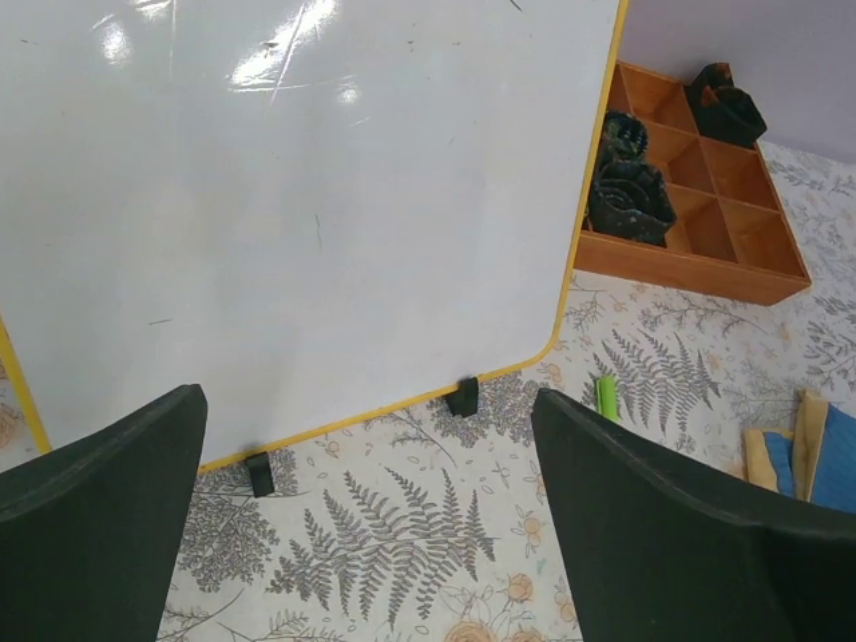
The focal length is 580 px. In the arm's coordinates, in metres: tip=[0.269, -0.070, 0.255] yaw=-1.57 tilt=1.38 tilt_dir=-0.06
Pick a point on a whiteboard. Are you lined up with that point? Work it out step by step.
Whiteboard: pixel (265, 179)
Going straight down, the gripper lands at: (263, 537)
Error right in the image: about -0.032 m
Error up in the image: about 0.137 m
Image right, in the arm's axes = (cos(yaw), sin(yaw)) = (cos(-1.57), sin(-1.57)) = (0.001, -1.000)
Image up, in the arm's axes = (-sin(yaw), cos(yaw)) = (1.000, 0.001)
Move = error right * image right + error up * image up = -0.032 * (0.001, -1.000) + 0.137 * (1.000, 0.001) = (0.137, 0.032) m
New position = tip + move = (0.269, -0.070) + (0.137, 0.032) = (0.406, -0.038) m
Distance to move = sqrt(0.137^2 + 0.032^2) = 0.141 m
Lined up (within 0.02 m)? 0.141 >= 0.02, so no
